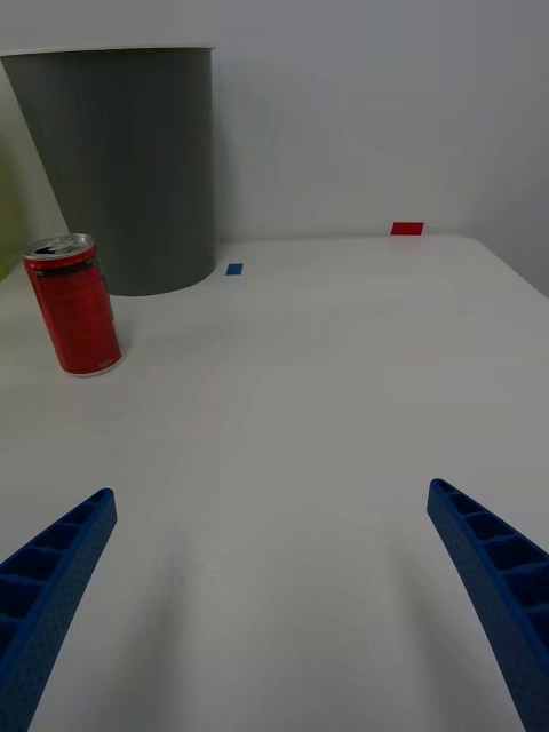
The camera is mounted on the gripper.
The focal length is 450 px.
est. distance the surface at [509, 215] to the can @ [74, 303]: 0.59m
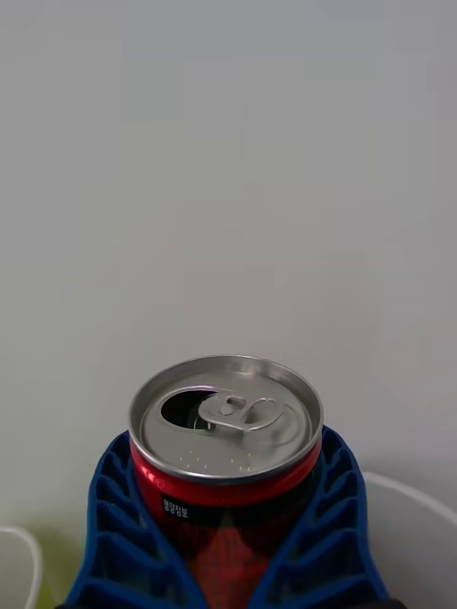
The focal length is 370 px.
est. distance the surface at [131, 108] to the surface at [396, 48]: 0.14m
